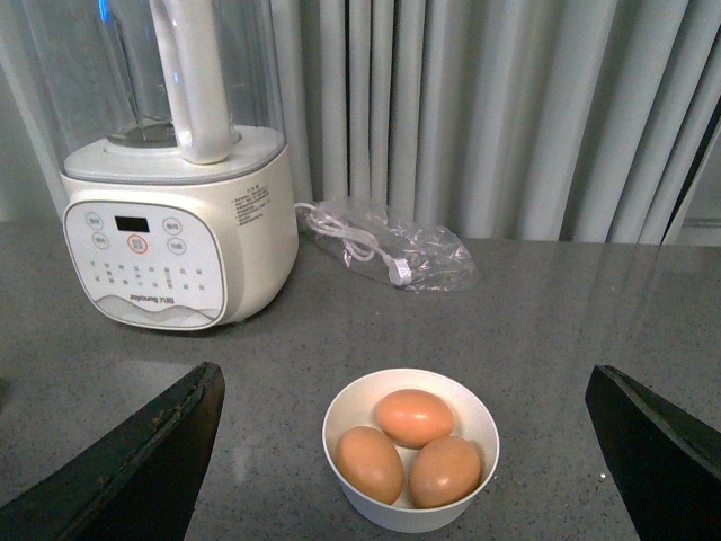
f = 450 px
Q1. Determine whether the white bowl seen at [352, 408] is narrower than 200 millimetres. True or false?
A1. true

Q2. Checking: how far is the white blender seen at [163, 92] from my camera right now? Answer in a sentence.
A2. It's 399 millimetres away.

